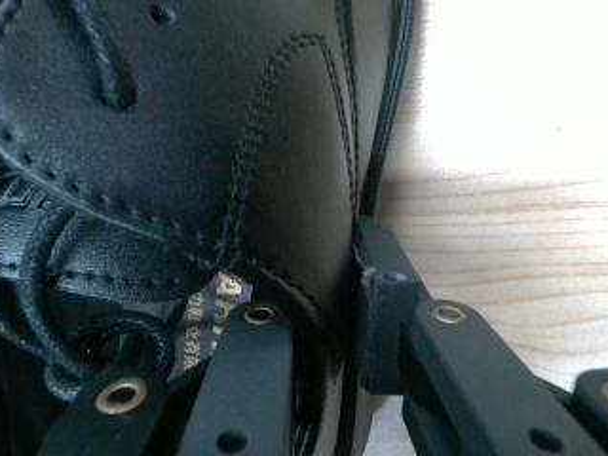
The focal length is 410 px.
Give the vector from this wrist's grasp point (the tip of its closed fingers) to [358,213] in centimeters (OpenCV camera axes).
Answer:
(0.8, -1.0, 0.0)

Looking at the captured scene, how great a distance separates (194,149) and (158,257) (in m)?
0.02

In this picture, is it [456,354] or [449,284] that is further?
[449,284]

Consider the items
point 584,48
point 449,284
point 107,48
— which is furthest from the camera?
point 449,284

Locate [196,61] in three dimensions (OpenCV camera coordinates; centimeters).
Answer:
(-1.7, -2.6, 6.5)

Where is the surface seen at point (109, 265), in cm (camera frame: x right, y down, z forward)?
(-3.3, 0.6, 6.8)

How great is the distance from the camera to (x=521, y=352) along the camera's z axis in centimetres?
13.7

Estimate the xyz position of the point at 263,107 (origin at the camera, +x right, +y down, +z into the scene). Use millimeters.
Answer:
(-7, -21, 70)

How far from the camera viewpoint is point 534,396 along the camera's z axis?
2.15 inches

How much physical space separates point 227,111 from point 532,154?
0.10 m

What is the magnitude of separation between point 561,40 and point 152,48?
4.50 inches

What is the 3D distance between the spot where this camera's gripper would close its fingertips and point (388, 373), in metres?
0.04

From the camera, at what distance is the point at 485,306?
0.457ft

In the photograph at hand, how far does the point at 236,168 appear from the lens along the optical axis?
67mm

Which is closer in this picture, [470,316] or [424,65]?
[470,316]

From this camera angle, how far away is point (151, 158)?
0.06 metres

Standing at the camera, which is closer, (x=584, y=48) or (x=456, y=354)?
(x=456, y=354)

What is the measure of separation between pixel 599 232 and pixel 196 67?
122mm

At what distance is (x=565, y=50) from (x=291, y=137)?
0.10 metres

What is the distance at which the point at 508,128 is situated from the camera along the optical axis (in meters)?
0.13

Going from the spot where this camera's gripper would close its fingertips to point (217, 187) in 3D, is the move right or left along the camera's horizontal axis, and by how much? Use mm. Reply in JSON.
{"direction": "left", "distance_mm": 21}

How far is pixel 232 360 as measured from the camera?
6.4cm

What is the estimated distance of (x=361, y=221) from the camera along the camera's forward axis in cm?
11.0

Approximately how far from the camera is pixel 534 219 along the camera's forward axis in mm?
129

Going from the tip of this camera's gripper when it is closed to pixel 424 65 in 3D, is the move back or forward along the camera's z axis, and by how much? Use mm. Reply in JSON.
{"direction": "forward", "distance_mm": 22}

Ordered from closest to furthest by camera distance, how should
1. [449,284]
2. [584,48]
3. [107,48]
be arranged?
[107,48] < [584,48] < [449,284]
